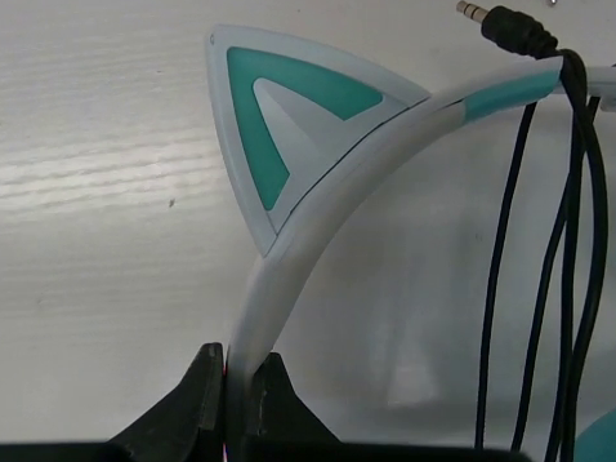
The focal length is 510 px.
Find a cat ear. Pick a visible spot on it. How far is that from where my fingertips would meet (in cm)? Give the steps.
Where the fingertips would meet: pixel (243, 359), depth ≈ 14.9 cm
Cat ear: pixel (297, 101), depth ≈ 11.5 cm
Forward = object depth − fingertip depth = 11.5 − 14.9 = -3.4 cm
Right of the fingertips ≈ 1.4 cm
Down from the fingertips ≈ -6.2 cm
Total distance = √(forward² + right² + down²) = √((-3.4)² + 1.4² + (-6.2)²) = 7.2 cm
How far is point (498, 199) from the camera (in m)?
0.206
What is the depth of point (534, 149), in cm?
20.2
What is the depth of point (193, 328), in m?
0.217
